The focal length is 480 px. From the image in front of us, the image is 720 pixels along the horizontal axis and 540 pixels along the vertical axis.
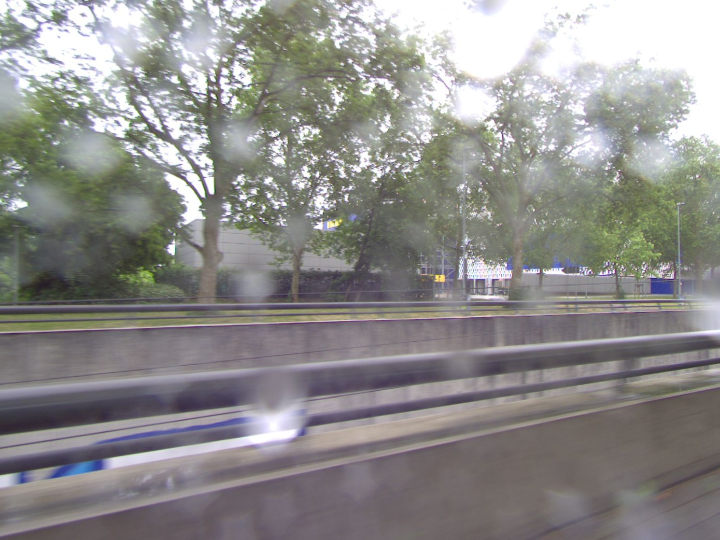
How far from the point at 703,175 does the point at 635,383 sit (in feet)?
192

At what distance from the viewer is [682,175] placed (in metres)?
61.8

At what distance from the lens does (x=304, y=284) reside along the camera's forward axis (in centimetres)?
4615

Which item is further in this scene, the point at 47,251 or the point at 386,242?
the point at 386,242

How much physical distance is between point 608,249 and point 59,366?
56.8 m

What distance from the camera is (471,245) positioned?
50.2 m

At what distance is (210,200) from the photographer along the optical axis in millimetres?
22236

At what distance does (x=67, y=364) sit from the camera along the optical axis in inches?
318

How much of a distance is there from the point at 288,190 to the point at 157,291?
13.7m

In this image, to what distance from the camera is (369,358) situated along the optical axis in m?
11.2

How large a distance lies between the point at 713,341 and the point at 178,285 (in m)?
35.6

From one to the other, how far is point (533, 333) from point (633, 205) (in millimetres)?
30046

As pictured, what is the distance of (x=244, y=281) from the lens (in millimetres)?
42788

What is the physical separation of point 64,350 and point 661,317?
748 inches

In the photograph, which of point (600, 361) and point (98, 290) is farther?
point (98, 290)

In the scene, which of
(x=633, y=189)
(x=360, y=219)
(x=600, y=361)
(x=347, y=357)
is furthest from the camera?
(x=360, y=219)

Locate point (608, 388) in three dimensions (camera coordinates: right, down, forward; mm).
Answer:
(8402, 3842, 16014)

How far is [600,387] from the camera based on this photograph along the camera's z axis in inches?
621

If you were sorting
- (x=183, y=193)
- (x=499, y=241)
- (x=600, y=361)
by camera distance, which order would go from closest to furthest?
1. (x=600, y=361)
2. (x=183, y=193)
3. (x=499, y=241)

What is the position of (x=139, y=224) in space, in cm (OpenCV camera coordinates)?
(-1237, -244, 2669)

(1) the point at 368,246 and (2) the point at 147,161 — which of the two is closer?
(2) the point at 147,161

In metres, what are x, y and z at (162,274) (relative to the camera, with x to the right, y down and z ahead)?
(-20.21, 0.42, 48.74)

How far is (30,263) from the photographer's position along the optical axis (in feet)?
107
